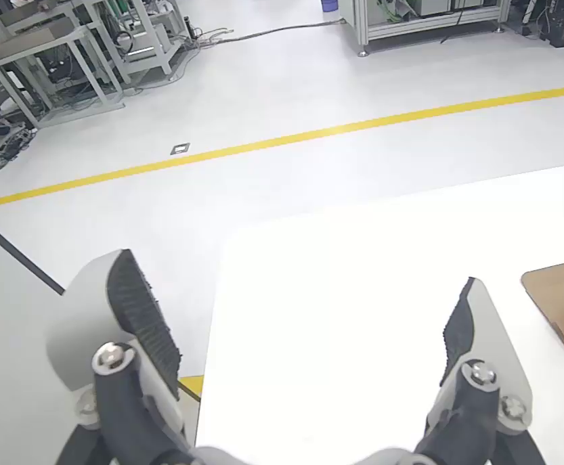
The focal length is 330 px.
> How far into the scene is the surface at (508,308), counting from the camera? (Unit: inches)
Roughly 12.4 inches.
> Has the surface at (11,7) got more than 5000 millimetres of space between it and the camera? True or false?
false
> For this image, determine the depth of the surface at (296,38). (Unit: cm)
The depth is 331.4 centimetres.
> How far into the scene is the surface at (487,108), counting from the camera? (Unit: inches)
Approximately 70.1 inches.
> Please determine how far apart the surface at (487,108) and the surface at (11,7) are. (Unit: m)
Approximately 4.221 metres.
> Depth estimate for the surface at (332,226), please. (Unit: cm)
It's roughly 46.5 centimetres from the lens.
